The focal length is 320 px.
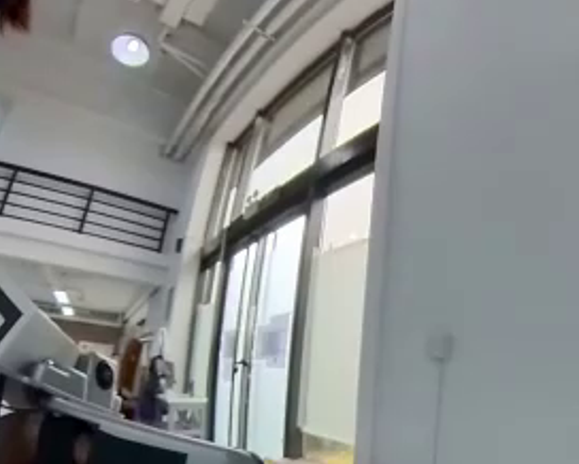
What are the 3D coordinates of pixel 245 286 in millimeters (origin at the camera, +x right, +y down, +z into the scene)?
(-423, 499, 3154)

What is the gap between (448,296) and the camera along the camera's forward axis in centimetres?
97.9

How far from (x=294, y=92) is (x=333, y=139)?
68.89 inches

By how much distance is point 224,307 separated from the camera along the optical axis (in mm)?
3475

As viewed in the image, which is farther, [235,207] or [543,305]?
[235,207]

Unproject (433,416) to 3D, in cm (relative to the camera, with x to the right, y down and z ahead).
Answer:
(44.4, 57.5, 83.6)

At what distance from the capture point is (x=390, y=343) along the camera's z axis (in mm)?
1112

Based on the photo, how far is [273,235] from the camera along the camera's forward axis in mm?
3087

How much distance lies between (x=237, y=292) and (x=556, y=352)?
297.3 centimetres

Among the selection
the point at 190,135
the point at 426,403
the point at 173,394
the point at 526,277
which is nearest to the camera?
the point at 526,277

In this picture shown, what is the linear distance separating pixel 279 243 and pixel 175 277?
7.172ft

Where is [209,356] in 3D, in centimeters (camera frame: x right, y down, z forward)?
(-90.6, 126.8, 337.0)

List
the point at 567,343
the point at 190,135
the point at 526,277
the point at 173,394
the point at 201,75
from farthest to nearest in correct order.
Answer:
the point at 190,135 → the point at 201,75 → the point at 173,394 → the point at 526,277 → the point at 567,343

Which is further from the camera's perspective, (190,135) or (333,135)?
(190,135)

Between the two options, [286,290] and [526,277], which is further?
[286,290]

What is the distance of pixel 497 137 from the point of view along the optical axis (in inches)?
41.88

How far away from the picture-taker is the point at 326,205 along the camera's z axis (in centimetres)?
252.6

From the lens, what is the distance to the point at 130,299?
213.16 inches

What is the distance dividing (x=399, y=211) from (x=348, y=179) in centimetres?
107.4

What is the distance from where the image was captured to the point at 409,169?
139.4 cm

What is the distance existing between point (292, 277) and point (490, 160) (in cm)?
174.0

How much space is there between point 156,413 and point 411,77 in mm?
3833

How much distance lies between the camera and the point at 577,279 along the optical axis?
642mm
